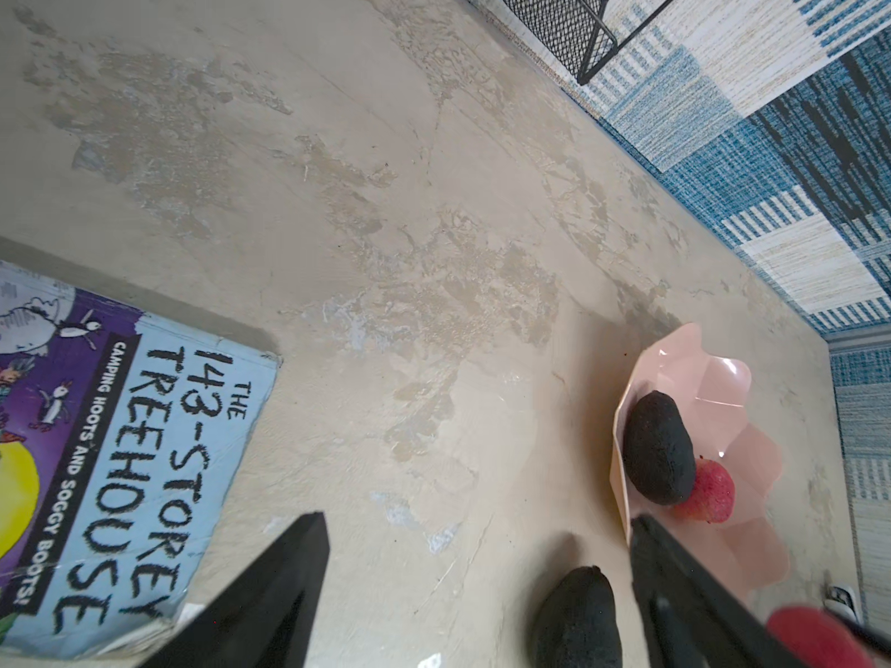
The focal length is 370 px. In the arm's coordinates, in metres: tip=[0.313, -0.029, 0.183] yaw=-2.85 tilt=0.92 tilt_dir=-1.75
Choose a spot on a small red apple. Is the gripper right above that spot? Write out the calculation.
Small red apple: at (710, 504)
Going straight down, the gripper lands at: (330, 493)
Error right in the picture: about 0.320 m
Error up in the picture: about -0.021 m
Picture right, in the arm's axes = (cos(yaw), sin(yaw)) = (cos(-2.85), sin(-2.85)) = (-0.958, -0.287)
Picture up, in the arm's axes = (-sin(yaw), cos(yaw)) = (0.287, -0.958)
Move = error right * picture right + error up * picture up = 0.320 * (-0.958, -0.287) + (-0.021) * (0.287, -0.958) = (-0.313, -0.072) m
New position = tip + move = (0.313, -0.029) + (-0.313, -0.072) = (0.000, -0.101) m
Distance to move = sqrt((-0.313)^2 + (-0.072)^2) = 0.321 m
Lined up (within 0.02 m)? 0.321 >= 0.02, so no
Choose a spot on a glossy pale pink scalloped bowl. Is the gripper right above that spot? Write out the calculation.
Glossy pale pink scalloped bowl: at (739, 548)
Going straight down, the gripper lands at: (330, 493)
Error right in the picture: about 0.386 m
Error up in the picture: about -0.064 m
Picture right, in the arm's axes = (cos(yaw), sin(yaw)) = (cos(-2.85), sin(-2.85)) = (-0.958, -0.287)
Picture up, in the arm's axes = (-sin(yaw), cos(yaw)) = (0.287, -0.958)
Move = error right * picture right + error up * picture up = 0.386 * (-0.958, -0.287) + (-0.064) * (0.287, -0.958) = (-0.388, -0.049) m
New position = tip + move = (0.313, -0.029) + (-0.388, -0.049) = (-0.075, -0.078) m
Distance to move = sqrt((-0.388)^2 + (-0.049)^2) = 0.391 m
Lined up (within 0.02 m)? 0.391 >= 0.02, so no
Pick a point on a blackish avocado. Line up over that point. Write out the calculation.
Blackish avocado: at (658, 448)
Going straight down, the gripper lands at: (330, 493)
Error right in the picture: about 0.261 m
Error up in the picture: about 0.024 m
Picture right, in the arm's axes = (cos(yaw), sin(yaw)) = (cos(-2.85), sin(-2.85)) = (-0.958, -0.287)
Picture up, in the arm's axes = (-sin(yaw), cos(yaw)) = (0.287, -0.958)
Move = error right * picture right + error up * picture up = 0.261 * (-0.958, -0.287) + 0.024 * (0.287, -0.958) = (-0.243, -0.098) m
New position = tip + move = (0.313, -0.029) + (-0.243, -0.098) = (0.070, -0.127) m
Distance to move = sqrt((-0.243)^2 + (-0.098)^2) = 0.262 m
Already lined up (within 0.02 m)? 0.262 >= 0.02, so no
